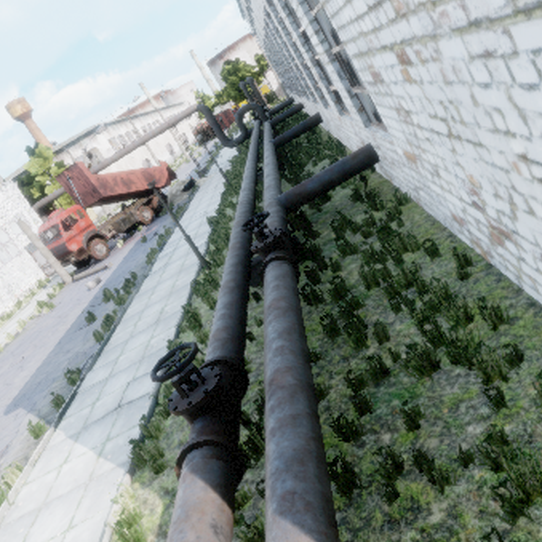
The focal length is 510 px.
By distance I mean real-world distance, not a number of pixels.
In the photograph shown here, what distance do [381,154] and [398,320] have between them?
6.03 metres

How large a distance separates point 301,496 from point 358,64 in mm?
7397

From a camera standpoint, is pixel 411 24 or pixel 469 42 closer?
pixel 469 42

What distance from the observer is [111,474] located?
8924 mm

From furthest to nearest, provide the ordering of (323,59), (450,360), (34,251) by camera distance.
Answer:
(34,251) → (323,59) → (450,360)

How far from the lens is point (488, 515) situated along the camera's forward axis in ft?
15.5

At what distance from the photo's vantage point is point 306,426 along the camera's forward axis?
5.11 m

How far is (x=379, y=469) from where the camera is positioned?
5479 millimetres

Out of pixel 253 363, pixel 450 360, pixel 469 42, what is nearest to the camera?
pixel 469 42

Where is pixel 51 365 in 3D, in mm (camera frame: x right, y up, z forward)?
(-7155, -2986, 16982)

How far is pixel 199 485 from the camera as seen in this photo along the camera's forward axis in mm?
5100

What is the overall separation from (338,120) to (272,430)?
15.5 metres

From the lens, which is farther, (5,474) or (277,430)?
(5,474)

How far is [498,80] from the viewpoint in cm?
400

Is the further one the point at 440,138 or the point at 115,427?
the point at 115,427

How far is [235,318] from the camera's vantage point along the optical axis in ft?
27.7

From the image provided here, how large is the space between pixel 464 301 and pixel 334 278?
316 centimetres

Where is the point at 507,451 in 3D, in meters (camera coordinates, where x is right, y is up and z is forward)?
(2.16, -1.62, 4.87)

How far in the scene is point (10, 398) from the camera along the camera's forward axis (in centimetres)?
1626

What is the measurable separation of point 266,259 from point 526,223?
17.6 ft

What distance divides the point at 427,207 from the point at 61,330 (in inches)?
628

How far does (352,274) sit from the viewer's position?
1037cm

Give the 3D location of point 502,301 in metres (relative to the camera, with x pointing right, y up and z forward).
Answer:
(3.15, -0.38, 7.05)
